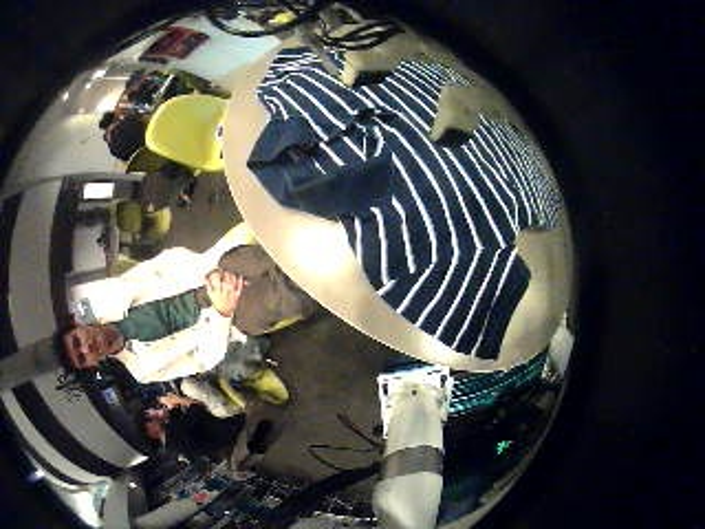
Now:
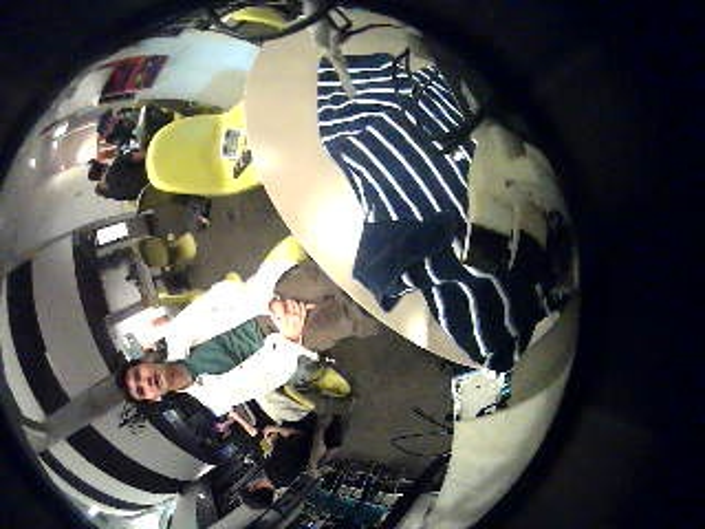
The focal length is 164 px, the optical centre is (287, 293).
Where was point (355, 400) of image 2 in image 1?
[290, 408]
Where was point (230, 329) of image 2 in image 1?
[168, 296]
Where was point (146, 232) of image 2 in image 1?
[129, 196]
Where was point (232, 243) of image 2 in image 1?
[204, 226]
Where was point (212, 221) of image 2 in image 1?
[193, 202]
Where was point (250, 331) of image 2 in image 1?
[187, 303]
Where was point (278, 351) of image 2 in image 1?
[210, 327]
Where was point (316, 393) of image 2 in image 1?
[253, 394]
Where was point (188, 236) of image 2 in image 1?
[166, 211]
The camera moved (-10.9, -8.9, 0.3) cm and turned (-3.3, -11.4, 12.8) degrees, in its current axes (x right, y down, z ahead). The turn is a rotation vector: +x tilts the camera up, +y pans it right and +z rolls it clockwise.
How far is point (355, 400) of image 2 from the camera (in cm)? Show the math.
In image 1: (290, 408)
Lens distortion: too large to triangulate
Estimated depth ~ 137.0 cm
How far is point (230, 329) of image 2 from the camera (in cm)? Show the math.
In image 1: (168, 296)
Lens distortion: too large to triangulate
Estimated depth ~ 66.7 cm
